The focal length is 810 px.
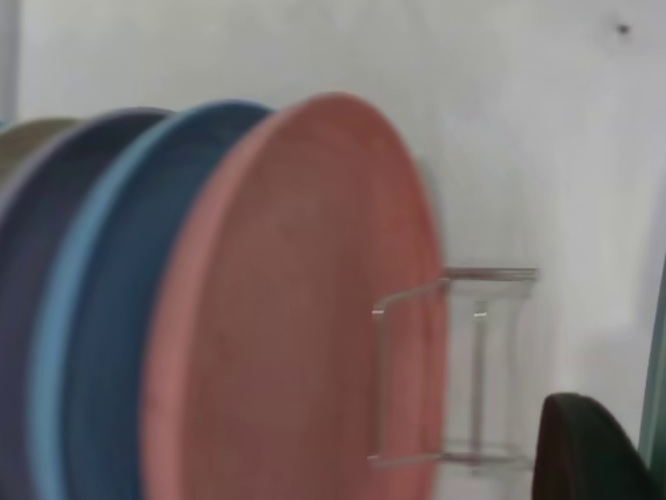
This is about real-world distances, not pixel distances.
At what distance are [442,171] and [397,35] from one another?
0.066 meters

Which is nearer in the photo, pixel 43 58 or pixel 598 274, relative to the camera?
pixel 598 274

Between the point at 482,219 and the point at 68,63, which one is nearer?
the point at 482,219

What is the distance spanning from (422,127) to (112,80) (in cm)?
19.0

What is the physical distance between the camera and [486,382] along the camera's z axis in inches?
12.94

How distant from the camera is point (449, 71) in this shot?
13.73 inches

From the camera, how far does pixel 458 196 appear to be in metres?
0.342

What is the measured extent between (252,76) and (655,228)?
0.658ft

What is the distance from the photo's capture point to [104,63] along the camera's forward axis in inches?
17.87

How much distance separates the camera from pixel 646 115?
30.7 centimetres

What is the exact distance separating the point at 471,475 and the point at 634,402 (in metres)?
0.069

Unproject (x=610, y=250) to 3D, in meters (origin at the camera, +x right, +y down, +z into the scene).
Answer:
(0.104, 0.000, 0.309)

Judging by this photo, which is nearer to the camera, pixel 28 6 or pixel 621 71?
pixel 621 71

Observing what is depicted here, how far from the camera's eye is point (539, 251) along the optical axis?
323mm

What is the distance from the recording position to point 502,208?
33.2 centimetres

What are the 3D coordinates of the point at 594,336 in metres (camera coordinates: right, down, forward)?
(0.098, 0.033, 0.310)

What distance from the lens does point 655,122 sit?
0.305m

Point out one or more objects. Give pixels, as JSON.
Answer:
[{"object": "salmon-pink plate", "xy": [294, 339]}]
